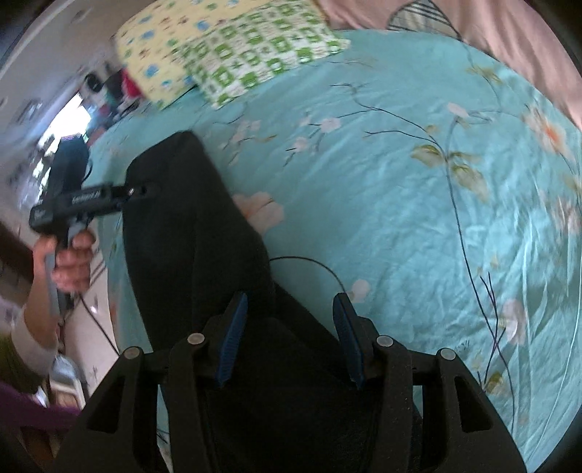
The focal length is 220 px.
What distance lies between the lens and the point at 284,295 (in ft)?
0.483

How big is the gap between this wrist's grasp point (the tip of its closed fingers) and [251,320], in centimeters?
2.8

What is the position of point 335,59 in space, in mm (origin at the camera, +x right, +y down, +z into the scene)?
(95, -363, 338)

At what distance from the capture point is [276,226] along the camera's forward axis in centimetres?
18.2

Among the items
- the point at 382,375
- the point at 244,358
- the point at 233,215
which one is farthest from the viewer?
the point at 233,215

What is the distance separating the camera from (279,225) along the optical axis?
181 mm

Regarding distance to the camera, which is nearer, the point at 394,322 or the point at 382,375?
the point at 382,375

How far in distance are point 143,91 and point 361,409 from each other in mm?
647

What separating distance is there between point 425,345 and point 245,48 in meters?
0.538

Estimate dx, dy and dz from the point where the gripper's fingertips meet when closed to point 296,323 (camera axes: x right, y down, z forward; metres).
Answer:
(0.004, 0.016, 0.005)

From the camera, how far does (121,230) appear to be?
26.3 cm

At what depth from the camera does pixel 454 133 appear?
6.62 inches

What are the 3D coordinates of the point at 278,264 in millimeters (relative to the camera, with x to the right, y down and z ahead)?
(-7, 18, 164)

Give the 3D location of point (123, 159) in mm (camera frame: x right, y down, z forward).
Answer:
(-368, -180, 378)

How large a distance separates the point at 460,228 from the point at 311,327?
12.8 cm

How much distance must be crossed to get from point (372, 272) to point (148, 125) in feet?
1.864

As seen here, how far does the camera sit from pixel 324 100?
26.1 centimetres

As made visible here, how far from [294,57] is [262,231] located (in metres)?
0.418

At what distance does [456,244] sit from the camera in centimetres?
12.6

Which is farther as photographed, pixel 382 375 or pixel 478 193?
pixel 478 193

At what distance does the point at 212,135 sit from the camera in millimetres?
306

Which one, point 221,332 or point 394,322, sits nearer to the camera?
point 221,332

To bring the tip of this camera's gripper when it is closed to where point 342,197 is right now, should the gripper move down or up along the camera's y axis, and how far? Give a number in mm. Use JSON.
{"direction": "up", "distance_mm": 71}

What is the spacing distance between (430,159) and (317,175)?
108 millimetres

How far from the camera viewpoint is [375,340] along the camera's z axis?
0.077m

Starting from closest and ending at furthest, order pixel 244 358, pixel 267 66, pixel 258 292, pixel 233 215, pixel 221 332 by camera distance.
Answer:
pixel 221 332
pixel 244 358
pixel 258 292
pixel 233 215
pixel 267 66

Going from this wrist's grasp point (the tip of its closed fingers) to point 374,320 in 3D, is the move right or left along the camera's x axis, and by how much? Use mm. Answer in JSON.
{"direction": "right", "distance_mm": 52}
